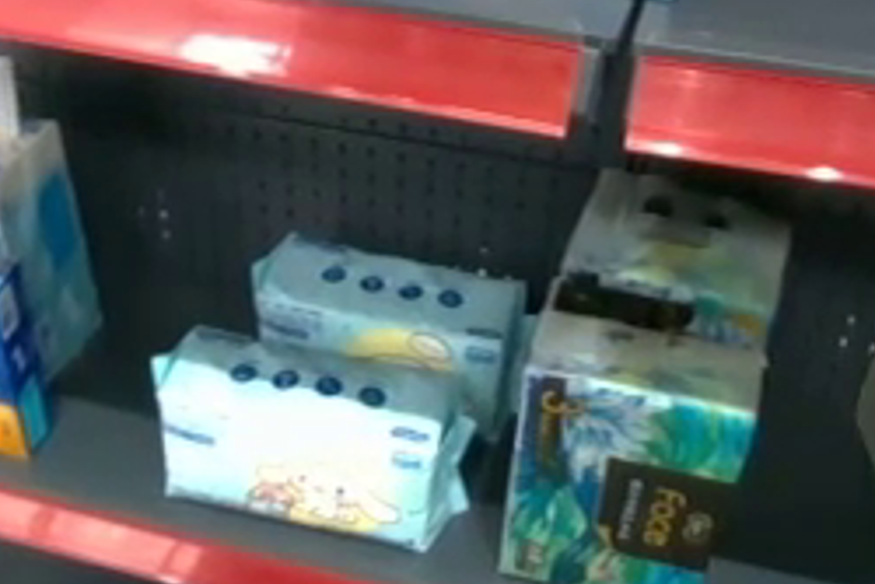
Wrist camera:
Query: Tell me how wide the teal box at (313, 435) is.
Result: 12 centimeters
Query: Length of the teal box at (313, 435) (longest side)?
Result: 21 centimeters
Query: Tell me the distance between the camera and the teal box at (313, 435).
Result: 76 centimeters
